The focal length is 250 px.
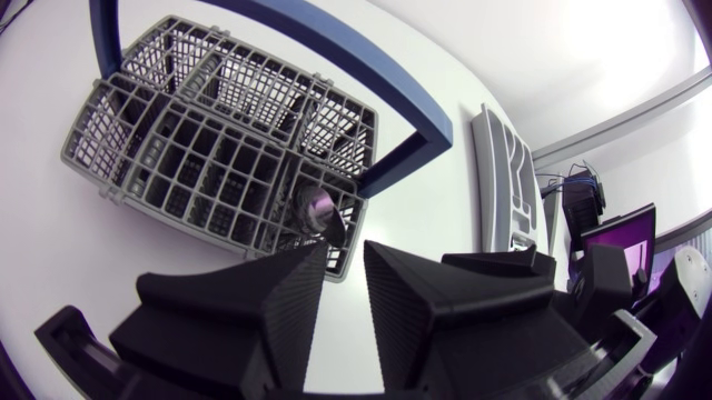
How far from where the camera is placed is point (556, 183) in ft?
3.431

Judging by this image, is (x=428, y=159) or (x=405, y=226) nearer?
(x=428, y=159)

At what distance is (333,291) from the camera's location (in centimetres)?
27.2

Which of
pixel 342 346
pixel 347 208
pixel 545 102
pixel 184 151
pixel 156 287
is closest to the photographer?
pixel 156 287

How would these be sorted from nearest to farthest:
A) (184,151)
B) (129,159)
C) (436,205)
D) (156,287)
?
(156,287), (129,159), (184,151), (436,205)

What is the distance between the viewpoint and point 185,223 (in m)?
0.118

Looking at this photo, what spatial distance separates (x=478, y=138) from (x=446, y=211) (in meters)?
0.226

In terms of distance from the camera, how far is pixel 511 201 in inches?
18.47

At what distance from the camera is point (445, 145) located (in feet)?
0.364

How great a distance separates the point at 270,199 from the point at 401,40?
1.734 feet

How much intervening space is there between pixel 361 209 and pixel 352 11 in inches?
19.00

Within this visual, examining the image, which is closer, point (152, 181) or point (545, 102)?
point (152, 181)

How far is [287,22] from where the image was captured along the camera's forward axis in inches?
2.74

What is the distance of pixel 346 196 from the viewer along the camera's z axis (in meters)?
0.178

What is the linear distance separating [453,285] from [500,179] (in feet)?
1.868

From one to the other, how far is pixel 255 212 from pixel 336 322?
0.191 m

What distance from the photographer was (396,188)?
0.366m

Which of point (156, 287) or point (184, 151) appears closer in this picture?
point (156, 287)

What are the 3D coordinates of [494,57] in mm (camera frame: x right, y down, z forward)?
(477, -398, 634)

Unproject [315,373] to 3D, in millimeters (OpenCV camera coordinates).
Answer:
(-35, 222, 227)

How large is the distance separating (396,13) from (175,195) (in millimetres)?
676

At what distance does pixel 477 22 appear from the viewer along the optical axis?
532 millimetres

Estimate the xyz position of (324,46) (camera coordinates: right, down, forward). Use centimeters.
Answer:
(-0.7, -4.6, 7.7)
